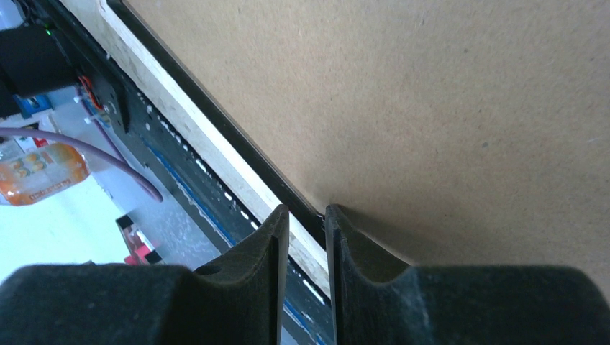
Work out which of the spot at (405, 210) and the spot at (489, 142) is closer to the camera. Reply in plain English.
The nearer one is the spot at (489, 142).

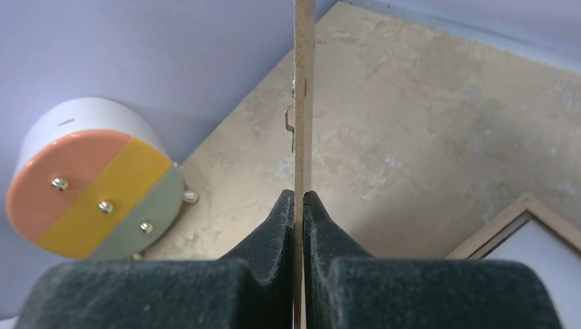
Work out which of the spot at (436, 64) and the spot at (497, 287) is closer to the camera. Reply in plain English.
The nearer one is the spot at (497, 287).

